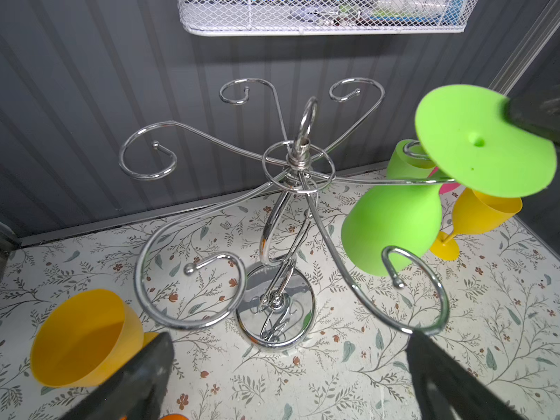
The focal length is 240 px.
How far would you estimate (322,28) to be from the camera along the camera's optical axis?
0.274 metres

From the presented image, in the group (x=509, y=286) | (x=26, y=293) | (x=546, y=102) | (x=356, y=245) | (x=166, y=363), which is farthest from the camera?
(x=509, y=286)

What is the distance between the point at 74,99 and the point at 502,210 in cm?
73.5

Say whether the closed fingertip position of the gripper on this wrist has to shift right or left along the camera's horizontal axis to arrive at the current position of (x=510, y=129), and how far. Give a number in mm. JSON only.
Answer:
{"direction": "right", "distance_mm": 131}

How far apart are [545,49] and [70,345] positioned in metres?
1.027

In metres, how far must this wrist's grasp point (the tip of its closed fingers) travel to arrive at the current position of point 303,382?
0.341

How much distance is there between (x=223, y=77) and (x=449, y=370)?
451mm

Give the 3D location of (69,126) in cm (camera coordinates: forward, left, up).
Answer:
(39.2, 33.7, 12.5)

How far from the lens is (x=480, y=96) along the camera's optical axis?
0.142m

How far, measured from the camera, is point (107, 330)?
12.08 inches

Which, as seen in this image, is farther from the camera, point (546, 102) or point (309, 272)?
point (309, 272)

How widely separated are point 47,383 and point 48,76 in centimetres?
35.7

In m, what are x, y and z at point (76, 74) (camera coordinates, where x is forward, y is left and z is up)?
(0.346, 0.288, 0.180)

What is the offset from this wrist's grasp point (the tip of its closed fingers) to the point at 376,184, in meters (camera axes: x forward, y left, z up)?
(0.115, -0.084, 0.072)

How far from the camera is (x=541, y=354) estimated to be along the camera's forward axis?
1.318 feet

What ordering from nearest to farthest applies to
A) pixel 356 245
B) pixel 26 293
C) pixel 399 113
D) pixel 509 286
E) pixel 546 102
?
pixel 546 102, pixel 356 245, pixel 26 293, pixel 509 286, pixel 399 113

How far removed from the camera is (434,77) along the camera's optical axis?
54.5 cm

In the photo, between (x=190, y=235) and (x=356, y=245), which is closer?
(x=356, y=245)

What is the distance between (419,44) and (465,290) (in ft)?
1.578

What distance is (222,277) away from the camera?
46.0 cm

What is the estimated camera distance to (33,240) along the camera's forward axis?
1.658 feet

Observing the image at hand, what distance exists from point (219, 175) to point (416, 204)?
0.459 meters

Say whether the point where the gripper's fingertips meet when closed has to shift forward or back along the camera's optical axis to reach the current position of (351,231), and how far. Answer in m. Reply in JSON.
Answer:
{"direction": "forward", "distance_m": 0.152}

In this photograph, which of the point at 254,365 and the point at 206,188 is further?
the point at 206,188

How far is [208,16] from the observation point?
240 millimetres

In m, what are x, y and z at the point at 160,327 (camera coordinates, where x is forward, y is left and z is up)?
(0.404, 0.199, -0.185)

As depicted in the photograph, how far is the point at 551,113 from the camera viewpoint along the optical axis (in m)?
0.125
